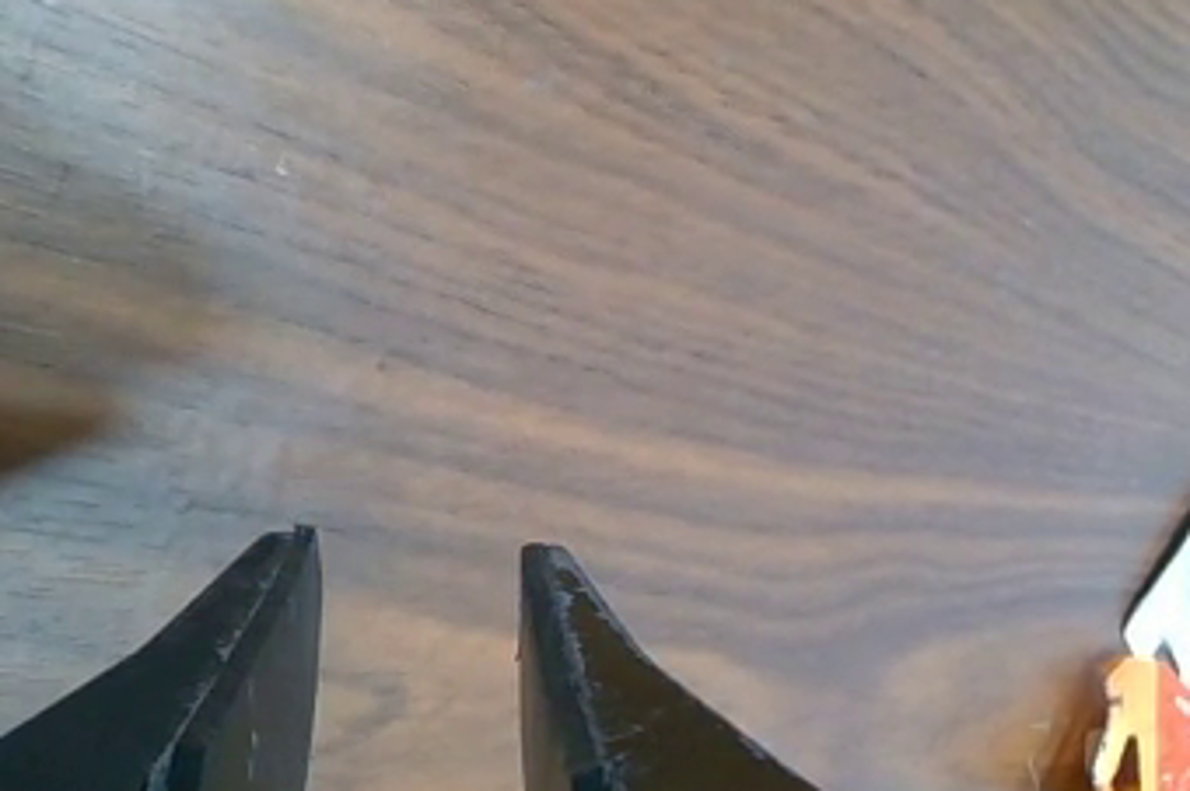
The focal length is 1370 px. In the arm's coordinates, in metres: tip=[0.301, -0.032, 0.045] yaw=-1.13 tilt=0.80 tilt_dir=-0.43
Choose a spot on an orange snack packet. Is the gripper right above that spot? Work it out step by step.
Orange snack packet: pixel (1181, 785)
Spot straight below the gripper: (247, 456)
Gap right in the picture ~ 0.283 m
Gap up in the picture ~ -0.179 m
Picture right, in the arm's axes = (cos(yaw), sin(yaw)) = (cos(-1.13), sin(-1.13)) = (0.427, -0.904)
Picture up, in the arm's axes = (-sin(yaw), cos(yaw)) = (0.904, 0.427)
Move = gap right * picture right + gap up * picture up = 0.283 * (0.427, -0.904) + (-0.179) * (0.904, 0.427) = (-0.041, -0.332) m
Goal = tip + move = (0.301, -0.032) + (-0.041, -0.332) = (0.260, -0.364) m
Length of the move = sqrt((-0.041)**2 + (-0.332)**2) = 0.335 m
Lined up (within 0.02 m)? 0.335 >= 0.02, so no
